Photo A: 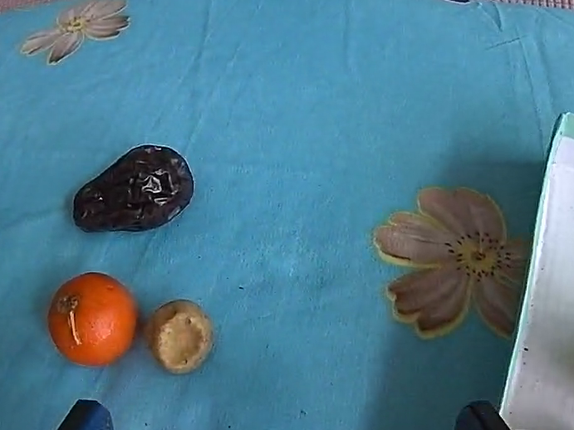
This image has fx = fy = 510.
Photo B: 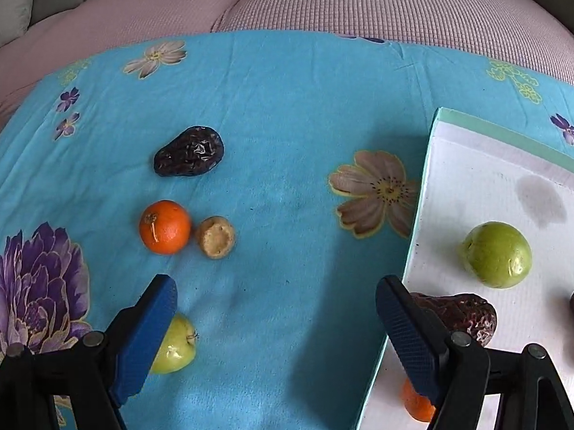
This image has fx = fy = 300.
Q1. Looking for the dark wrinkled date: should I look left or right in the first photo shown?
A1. left

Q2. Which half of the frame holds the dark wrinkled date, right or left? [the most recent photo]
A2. left

